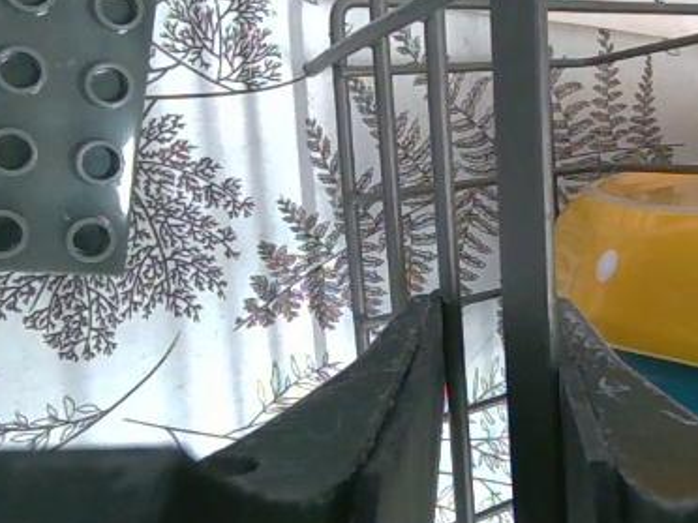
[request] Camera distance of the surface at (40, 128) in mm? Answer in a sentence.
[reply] Looking through the camera, the surface at (40, 128) is about 173 mm away.
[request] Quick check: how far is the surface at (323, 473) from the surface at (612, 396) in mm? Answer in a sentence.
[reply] The surface at (612, 396) lies at a distance from the surface at (323, 473) of about 38 mm.
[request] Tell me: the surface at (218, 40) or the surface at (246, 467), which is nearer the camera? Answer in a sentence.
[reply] Depth-wise, of the surface at (218, 40) and the surface at (246, 467), the nearer is the surface at (246, 467).
